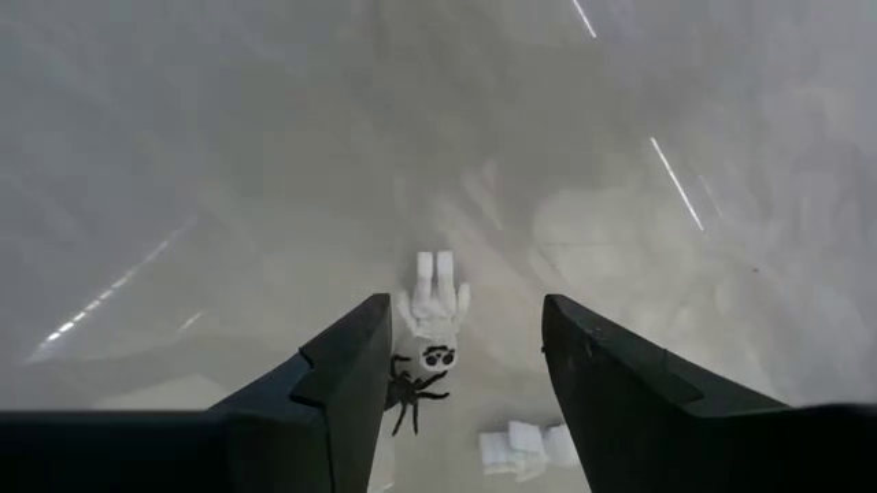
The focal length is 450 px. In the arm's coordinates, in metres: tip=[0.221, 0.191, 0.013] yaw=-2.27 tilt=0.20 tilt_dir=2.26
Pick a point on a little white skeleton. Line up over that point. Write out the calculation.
Little white skeleton: at (433, 310)
Where the gripper would land: (476, 280)
Offset right in the image ≈ -0.012 m
Offset up in the image ≈ -0.009 m
Image right, in the arm's axes = (cos(yaw), sin(yaw)) = (cos(-2.27), sin(-2.27)) = (-0.644, -0.765)
Image up, in the arm's axes = (-sin(yaw), cos(yaw)) = (0.765, -0.644)
Move = offset right × image right + offset up × image up = -0.012 × (-0.644, -0.765) + (-0.009) × (0.765, -0.644) = (0.001, 0.015) m
New position = tip + move = (0.221, 0.191) + (0.001, 0.015) = (0.222, 0.206) m
Length of the move = √(0.001² + 0.015²) = 0.015 m
Already lined up (within 0.02 m)? 0.015 < 0.02, so yes
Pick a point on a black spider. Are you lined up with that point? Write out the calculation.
Black spider: at (403, 389)
Where the gripper would land: (476, 280)
Offset right in the image ≈ -0.022 m
Offset up in the image ≈ -0.039 m
Image right, in the arm's axes = (cos(yaw), sin(yaw)) = (cos(-2.27), sin(-2.27)) = (-0.644, -0.765)
Image up, in the arm's axes = (-sin(yaw), cos(yaw)) = (0.765, -0.644)
Move = offset right × image right + offset up × image up = -0.022 × (-0.644, -0.765) + (-0.039) × (0.765, -0.644) = (-0.016, 0.042) m
New position = tip + move = (0.221, 0.191) + (-0.016, 0.042) = (0.205, 0.233) m
Length of the move = √((-0.016)² + 0.042²) = 0.045 m
Lined up (within 0.02 m)? 0.045 ≥ 0.02, so no
